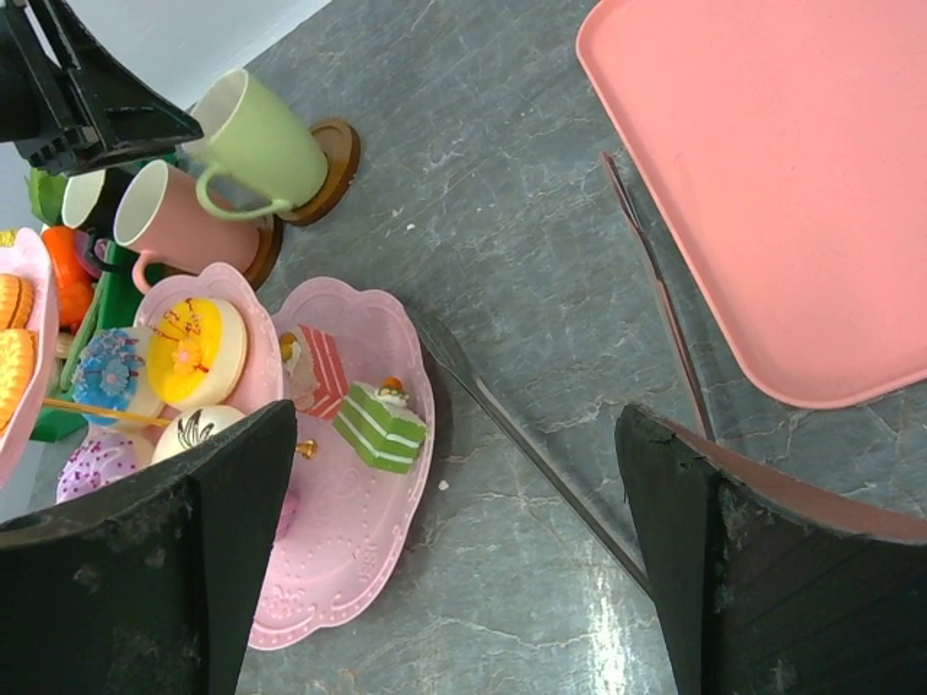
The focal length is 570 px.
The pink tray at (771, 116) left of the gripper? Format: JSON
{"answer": false}
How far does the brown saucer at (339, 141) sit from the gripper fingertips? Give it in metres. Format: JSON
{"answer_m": 0.442}
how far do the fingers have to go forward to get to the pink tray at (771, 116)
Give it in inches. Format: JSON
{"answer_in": 8.0}
